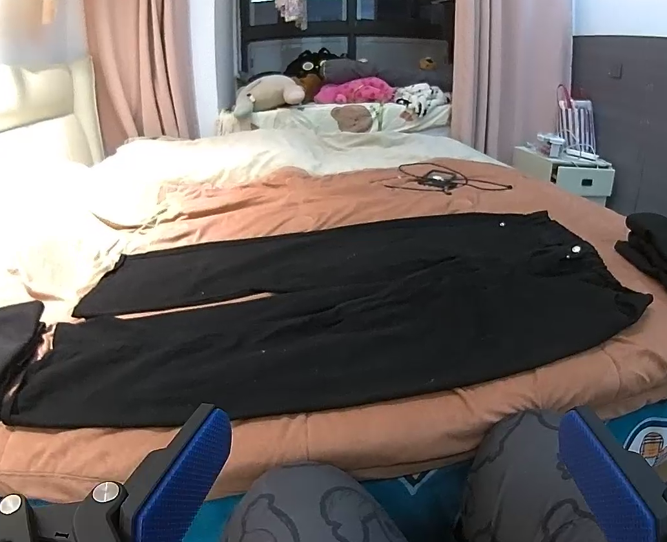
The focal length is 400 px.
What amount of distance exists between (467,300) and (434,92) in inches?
66.83

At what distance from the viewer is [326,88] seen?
6.424 feet

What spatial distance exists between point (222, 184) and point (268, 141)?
323mm

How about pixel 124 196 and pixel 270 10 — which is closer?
pixel 124 196

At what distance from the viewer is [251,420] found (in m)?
0.372

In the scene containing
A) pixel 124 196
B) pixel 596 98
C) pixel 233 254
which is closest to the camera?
pixel 233 254

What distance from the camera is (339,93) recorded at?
1911 millimetres

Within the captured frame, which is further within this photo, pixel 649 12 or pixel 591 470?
pixel 649 12

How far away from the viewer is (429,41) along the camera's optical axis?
238.1 cm

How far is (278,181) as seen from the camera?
1.117 meters

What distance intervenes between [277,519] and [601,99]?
87.13 inches

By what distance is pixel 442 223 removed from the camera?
2.535ft

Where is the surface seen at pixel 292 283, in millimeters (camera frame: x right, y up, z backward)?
(-64, -20, -607)

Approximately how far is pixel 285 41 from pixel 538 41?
5.322 ft

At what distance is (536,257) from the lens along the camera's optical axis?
577 mm

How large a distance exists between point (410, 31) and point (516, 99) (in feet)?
3.645

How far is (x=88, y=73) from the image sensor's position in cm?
144.1

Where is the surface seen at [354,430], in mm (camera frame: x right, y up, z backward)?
(17, -154, -357)

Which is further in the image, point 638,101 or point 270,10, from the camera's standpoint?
point 270,10

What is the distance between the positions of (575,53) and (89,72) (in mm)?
2559

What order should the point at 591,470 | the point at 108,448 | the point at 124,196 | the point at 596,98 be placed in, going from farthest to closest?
the point at 596,98 > the point at 124,196 > the point at 108,448 > the point at 591,470

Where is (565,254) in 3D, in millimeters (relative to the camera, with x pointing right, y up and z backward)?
(389, 30, -576)

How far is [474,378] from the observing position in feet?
1.267
